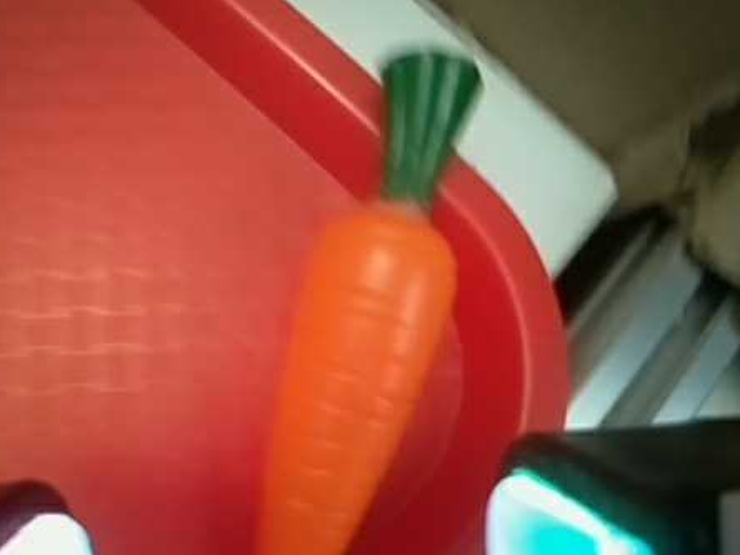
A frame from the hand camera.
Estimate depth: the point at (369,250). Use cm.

It's 10.5 centimetres away.

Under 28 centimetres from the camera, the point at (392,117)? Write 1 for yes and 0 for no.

1

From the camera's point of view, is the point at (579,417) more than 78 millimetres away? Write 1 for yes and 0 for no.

1

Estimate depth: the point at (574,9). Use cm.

13.5 centimetres.

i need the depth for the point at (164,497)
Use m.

Around 0.110 metres.

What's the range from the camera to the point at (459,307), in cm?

Its depth is about 13.1 centimetres.

